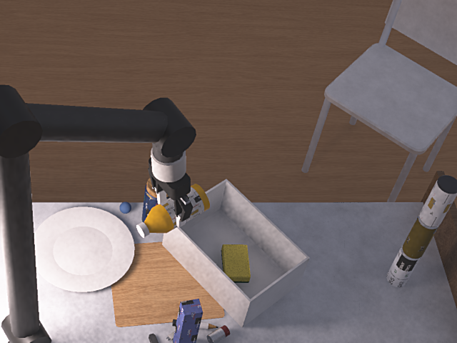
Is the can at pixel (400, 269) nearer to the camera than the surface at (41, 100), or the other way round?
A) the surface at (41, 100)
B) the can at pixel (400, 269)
B
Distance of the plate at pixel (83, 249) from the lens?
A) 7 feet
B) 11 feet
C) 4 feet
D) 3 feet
A
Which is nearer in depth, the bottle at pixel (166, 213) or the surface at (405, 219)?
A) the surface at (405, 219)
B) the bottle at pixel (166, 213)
B
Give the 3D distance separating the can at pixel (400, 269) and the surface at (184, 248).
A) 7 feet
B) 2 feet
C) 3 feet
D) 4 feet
B
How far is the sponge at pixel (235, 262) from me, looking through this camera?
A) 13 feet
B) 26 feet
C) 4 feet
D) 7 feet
D
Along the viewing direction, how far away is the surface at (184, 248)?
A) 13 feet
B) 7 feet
B
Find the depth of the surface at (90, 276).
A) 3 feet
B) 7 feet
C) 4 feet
B
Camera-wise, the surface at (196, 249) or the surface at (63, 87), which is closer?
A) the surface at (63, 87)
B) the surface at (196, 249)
B
